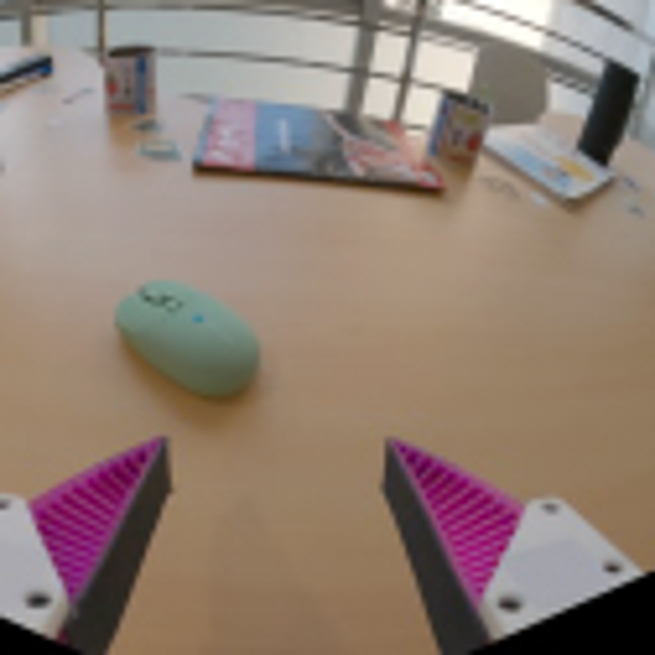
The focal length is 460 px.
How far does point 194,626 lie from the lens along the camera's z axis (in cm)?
17.3

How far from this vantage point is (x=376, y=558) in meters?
0.21

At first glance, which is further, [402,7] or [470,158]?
[402,7]

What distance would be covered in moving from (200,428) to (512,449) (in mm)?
196

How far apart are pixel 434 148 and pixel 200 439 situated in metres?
0.47

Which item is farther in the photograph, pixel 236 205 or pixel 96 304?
pixel 236 205

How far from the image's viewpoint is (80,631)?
0.07m

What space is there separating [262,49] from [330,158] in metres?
1.50

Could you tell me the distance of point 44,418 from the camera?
0.735ft

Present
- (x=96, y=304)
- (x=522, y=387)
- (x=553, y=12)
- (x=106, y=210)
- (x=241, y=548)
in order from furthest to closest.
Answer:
(x=553, y=12) > (x=106, y=210) > (x=522, y=387) > (x=96, y=304) > (x=241, y=548)

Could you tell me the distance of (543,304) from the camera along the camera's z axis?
0.39 metres

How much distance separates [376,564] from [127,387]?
6.87 inches

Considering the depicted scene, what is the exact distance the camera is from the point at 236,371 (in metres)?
0.26

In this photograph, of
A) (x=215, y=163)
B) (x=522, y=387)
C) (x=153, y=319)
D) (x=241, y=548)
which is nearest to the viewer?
(x=241, y=548)

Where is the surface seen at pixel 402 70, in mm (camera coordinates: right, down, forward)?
(336, -1038, 1636)

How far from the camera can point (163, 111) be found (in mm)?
523

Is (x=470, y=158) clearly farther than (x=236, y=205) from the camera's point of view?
Yes

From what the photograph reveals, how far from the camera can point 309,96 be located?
5.896 ft

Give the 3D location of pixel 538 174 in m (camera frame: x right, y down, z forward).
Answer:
(0.306, -0.207, 0.572)

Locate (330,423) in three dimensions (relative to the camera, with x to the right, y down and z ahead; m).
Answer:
(0.002, 0.057, 0.266)

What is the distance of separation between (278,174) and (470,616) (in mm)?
437

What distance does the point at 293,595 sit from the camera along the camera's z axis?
0.19 m

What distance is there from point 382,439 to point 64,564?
0.21 meters
